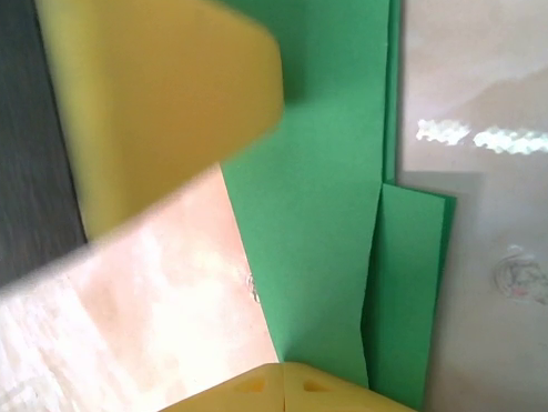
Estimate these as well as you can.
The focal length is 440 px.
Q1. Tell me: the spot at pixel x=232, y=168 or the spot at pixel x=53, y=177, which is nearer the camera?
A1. The spot at pixel x=53, y=177.

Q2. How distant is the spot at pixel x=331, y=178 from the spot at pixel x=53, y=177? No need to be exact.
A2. About 5 cm.

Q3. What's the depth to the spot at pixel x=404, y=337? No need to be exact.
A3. About 7 cm.

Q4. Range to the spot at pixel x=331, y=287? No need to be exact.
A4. About 8 cm.

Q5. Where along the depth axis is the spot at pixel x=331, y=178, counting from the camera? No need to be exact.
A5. About 8 cm.

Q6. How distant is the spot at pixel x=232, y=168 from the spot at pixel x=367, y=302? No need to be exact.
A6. About 4 cm.

